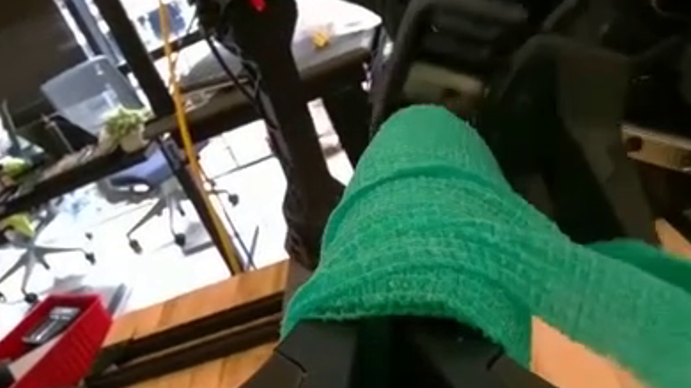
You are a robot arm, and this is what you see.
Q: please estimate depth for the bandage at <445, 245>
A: 0.093 meters
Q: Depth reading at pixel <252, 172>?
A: 3.393 meters
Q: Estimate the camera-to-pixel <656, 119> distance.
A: 0.208 meters
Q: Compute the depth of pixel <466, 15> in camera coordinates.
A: 0.193 meters
